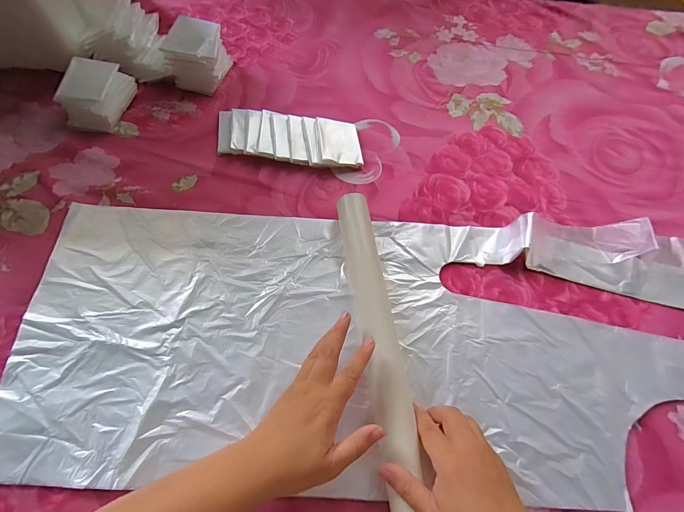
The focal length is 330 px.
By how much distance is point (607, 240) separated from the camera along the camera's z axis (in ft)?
1.414

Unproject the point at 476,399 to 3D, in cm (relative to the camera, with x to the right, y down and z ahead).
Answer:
(14.3, 15.2, 34.9)

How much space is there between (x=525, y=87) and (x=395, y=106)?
23.4 centimetres

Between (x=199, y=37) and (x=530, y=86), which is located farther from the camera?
(x=530, y=86)

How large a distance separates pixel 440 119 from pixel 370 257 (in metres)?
0.291

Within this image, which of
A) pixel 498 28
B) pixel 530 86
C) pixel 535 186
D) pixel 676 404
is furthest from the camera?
pixel 498 28

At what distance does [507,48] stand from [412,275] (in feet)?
1.658

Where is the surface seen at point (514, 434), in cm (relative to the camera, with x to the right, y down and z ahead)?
(17.5, 18.2, 33.5)

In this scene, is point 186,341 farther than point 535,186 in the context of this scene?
No

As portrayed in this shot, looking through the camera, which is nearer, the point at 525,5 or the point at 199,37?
the point at 199,37

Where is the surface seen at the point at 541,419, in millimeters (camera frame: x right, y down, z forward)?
(206, 169, 341)

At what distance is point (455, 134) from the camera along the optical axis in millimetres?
514

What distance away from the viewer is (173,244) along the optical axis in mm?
412

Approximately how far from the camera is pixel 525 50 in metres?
0.608

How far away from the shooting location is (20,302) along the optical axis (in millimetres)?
370

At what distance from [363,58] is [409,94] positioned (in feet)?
0.378

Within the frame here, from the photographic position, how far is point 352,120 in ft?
1.693

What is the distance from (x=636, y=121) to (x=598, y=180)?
0.154m

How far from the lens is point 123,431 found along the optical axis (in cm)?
32.5

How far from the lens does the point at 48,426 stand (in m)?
0.320

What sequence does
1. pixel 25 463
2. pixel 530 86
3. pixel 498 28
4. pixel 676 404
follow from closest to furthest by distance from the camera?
pixel 25 463 → pixel 676 404 → pixel 530 86 → pixel 498 28

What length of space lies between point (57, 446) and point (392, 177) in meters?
0.481

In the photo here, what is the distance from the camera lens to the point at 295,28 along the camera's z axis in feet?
1.997
